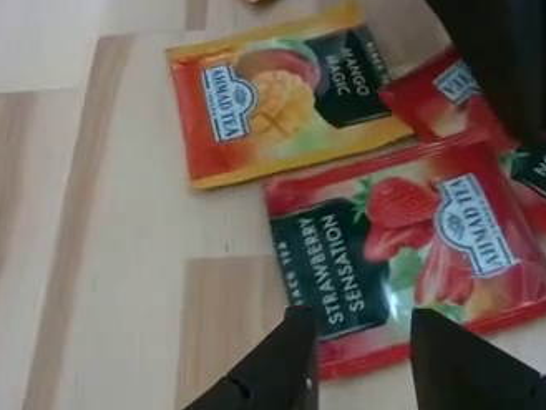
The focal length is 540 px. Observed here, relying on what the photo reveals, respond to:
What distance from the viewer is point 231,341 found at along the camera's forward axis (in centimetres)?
14.6

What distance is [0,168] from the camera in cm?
19.3

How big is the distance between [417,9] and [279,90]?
6.5 cm

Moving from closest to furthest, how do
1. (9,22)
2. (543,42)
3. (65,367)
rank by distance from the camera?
(543,42) → (65,367) → (9,22)

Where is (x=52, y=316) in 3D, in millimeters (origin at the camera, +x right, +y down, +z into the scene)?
(-65, 33, 161)

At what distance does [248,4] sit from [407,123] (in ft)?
0.284

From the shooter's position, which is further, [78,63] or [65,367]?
[78,63]

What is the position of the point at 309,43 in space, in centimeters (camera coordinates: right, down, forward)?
(1.4, -5.9, 20.2)

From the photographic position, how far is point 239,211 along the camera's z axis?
0.170 m

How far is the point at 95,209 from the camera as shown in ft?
0.586

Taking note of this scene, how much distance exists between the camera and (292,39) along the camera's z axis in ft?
0.673

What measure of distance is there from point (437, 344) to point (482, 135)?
0.106 metres

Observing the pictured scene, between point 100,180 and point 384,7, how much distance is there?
0.124 m

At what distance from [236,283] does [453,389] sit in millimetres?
86

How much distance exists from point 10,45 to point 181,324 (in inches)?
5.62

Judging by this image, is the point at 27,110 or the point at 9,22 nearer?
the point at 27,110

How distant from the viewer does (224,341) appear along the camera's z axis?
0.146 m

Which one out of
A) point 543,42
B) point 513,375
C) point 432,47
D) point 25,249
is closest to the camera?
point 513,375

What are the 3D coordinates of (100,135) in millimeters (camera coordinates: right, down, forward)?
(-60, -24, 194)

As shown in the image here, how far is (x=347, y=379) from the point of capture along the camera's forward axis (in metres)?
0.134

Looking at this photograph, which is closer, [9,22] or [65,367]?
[65,367]

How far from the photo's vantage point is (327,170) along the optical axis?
171 millimetres

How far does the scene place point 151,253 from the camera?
0.551 ft
